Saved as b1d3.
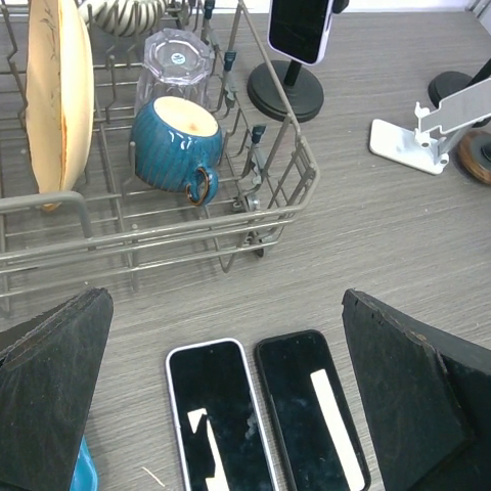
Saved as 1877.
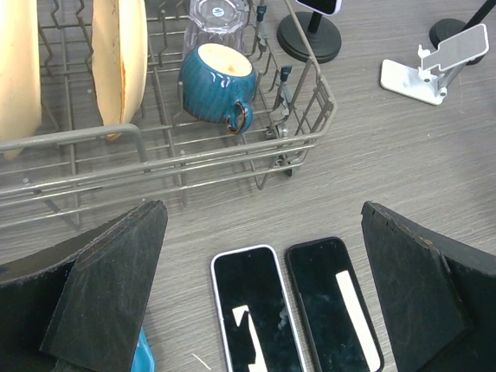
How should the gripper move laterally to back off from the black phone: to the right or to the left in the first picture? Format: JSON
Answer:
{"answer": "left"}
